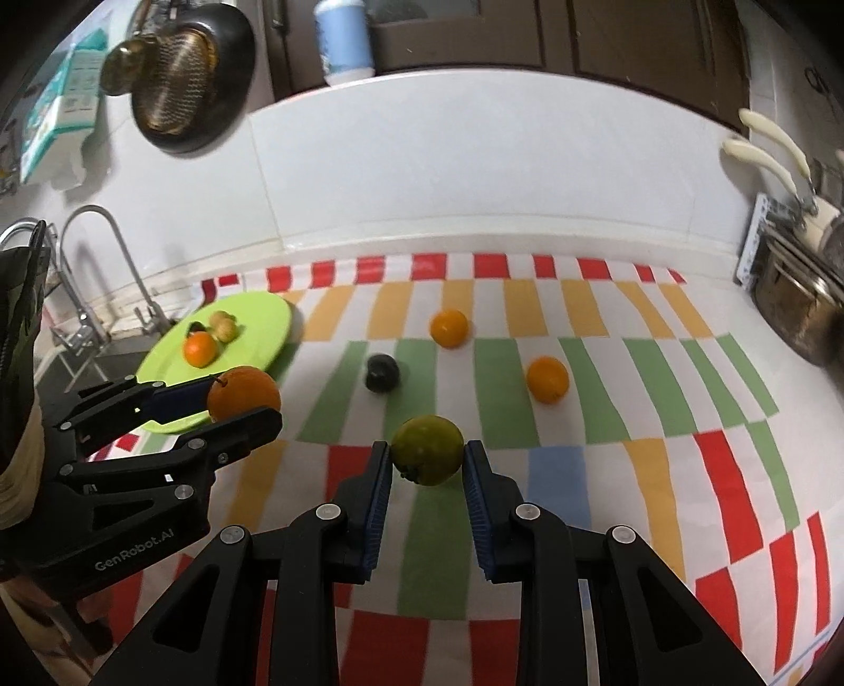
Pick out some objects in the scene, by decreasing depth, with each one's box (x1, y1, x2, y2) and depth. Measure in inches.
- metal faucet: [55, 204, 171, 335]; 14.6 in
- green plate: [136, 292, 292, 433]; 13.0 in
- brown round fruit: [214, 319, 239, 344]; 12.1 in
- dark purple fruit: [365, 354, 400, 393]; 9.4 in

